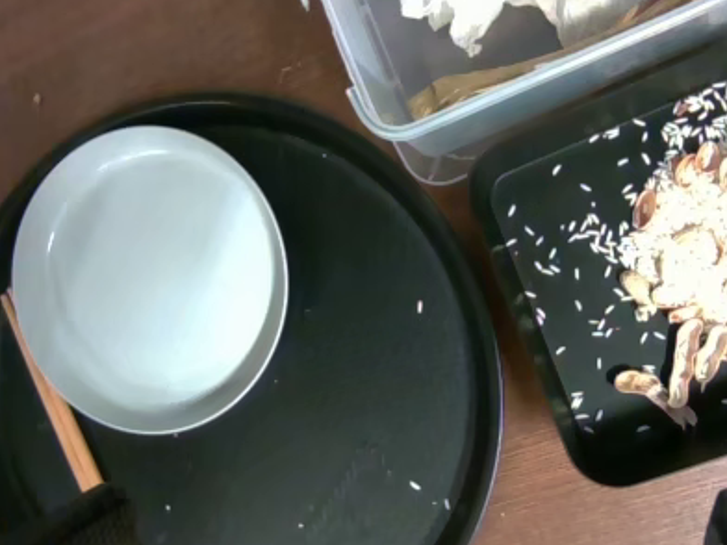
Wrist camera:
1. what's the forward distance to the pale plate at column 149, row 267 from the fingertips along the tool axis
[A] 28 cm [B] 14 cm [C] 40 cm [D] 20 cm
A
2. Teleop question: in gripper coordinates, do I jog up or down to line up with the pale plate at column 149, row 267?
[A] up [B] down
B
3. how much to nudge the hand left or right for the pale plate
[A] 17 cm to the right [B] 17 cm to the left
B
